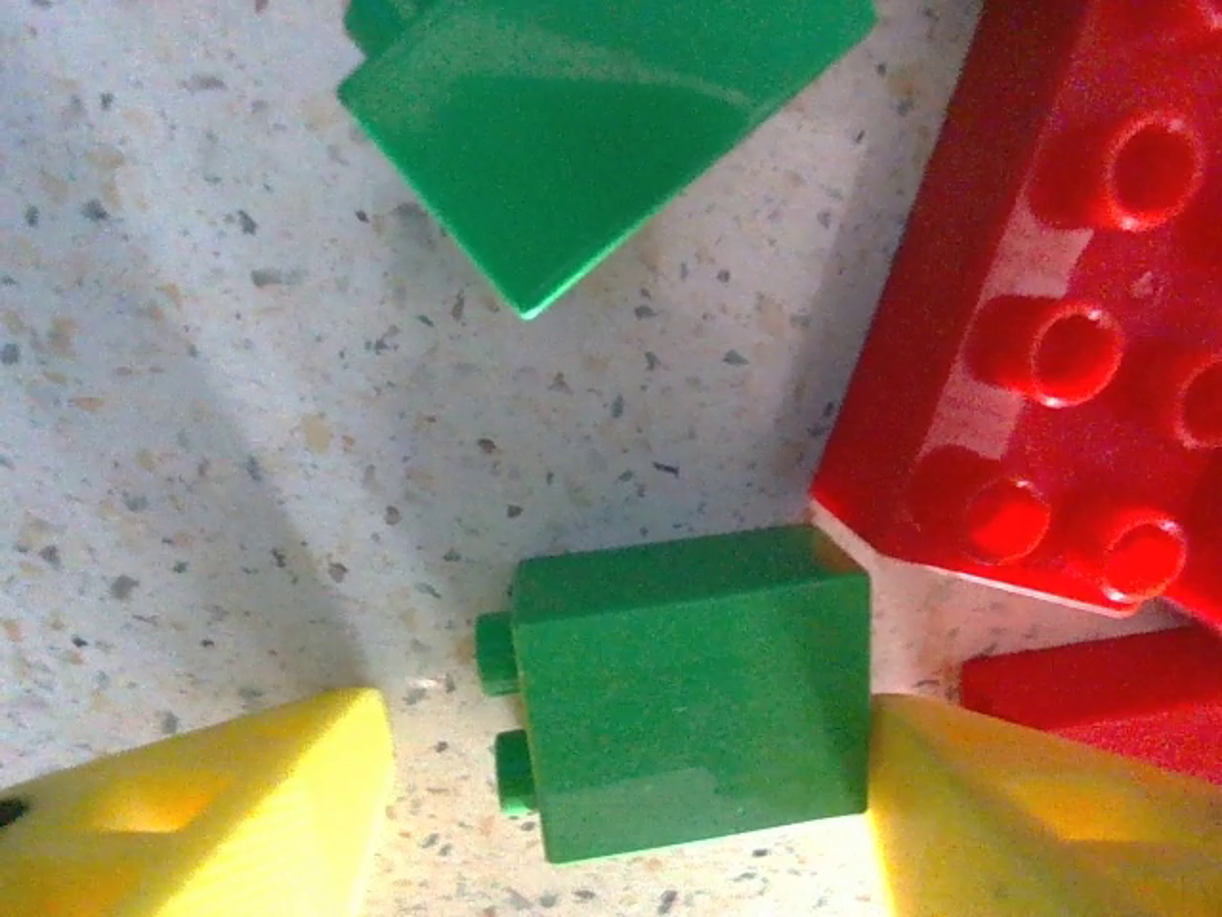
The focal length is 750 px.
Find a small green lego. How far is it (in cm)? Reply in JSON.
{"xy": [690, 677], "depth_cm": 7.9}
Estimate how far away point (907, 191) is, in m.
0.083
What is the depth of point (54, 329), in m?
0.077
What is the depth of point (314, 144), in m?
0.075
